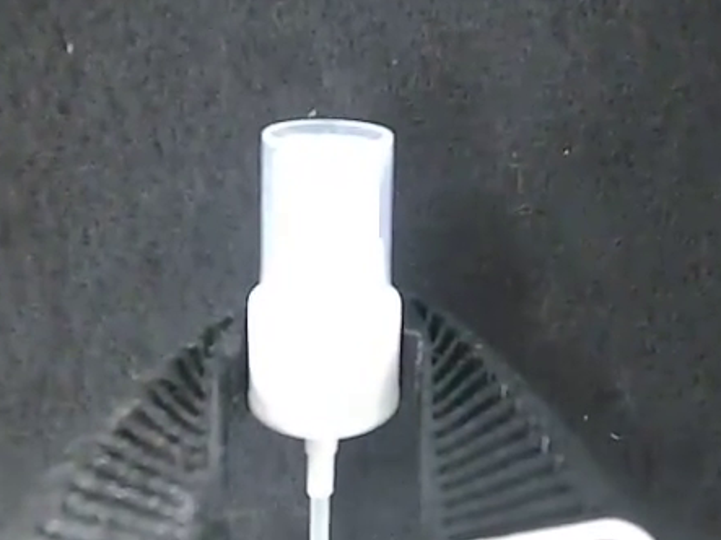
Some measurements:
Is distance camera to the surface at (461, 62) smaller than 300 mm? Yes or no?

yes

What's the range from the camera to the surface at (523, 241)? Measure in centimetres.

The depth is 14.8 cm.

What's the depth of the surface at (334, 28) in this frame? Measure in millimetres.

The camera is 144 mm from the surface at (334, 28).

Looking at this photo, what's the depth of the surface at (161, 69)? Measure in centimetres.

It's 14.5 cm away.

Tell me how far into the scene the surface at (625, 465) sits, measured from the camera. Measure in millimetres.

It's about 152 mm away.

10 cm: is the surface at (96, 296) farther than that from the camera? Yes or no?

yes

